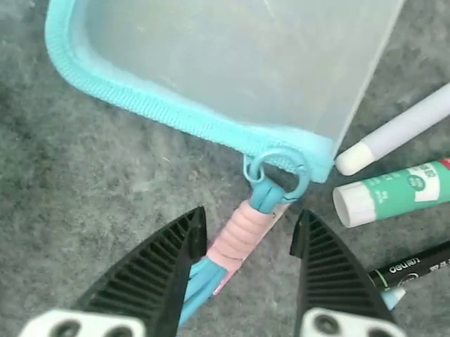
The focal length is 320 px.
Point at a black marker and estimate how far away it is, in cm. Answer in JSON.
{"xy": [415, 267], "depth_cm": 15.7}
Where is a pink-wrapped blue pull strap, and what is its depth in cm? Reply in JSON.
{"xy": [242, 235], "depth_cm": 13.5}
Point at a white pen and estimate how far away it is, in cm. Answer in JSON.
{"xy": [401, 129], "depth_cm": 14.5}
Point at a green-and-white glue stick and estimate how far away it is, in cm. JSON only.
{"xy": [394, 193], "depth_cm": 14.2}
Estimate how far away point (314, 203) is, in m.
0.16
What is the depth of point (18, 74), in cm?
14.8
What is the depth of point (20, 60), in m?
0.15
